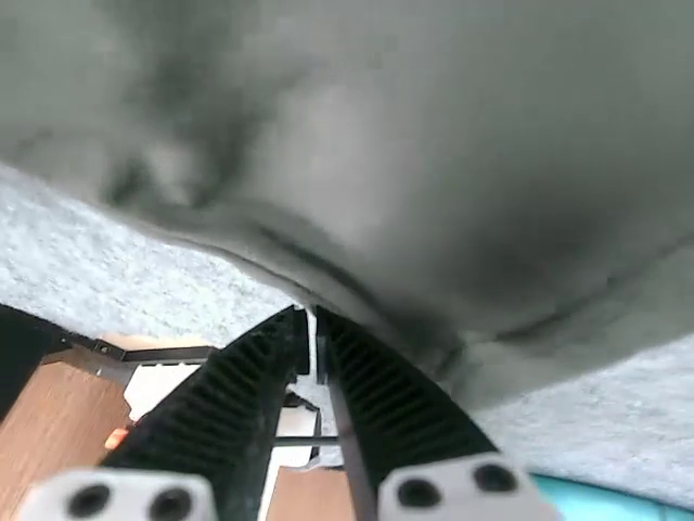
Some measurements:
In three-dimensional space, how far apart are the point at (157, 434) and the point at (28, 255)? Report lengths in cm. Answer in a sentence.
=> The distance separating the point at (157, 434) and the point at (28, 255) is roughly 13.9 centimetres.
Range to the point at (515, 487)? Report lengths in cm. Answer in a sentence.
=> The camera sees the point at (515, 487) at a depth of 7.6 centimetres.
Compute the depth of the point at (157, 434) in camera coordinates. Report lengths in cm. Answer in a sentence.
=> Judging by eye, the point at (157, 434) is 8.8 centimetres from the camera.
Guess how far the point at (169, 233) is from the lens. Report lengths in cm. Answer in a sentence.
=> The camera is separated from the point at (169, 233) by 13.9 centimetres.
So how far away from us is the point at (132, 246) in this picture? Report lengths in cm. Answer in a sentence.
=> The picture puts the point at (132, 246) at a depth of 17.0 centimetres.
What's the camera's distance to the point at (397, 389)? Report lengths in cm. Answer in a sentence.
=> In camera coordinates, the point at (397, 389) has a depth of 10.1 centimetres.
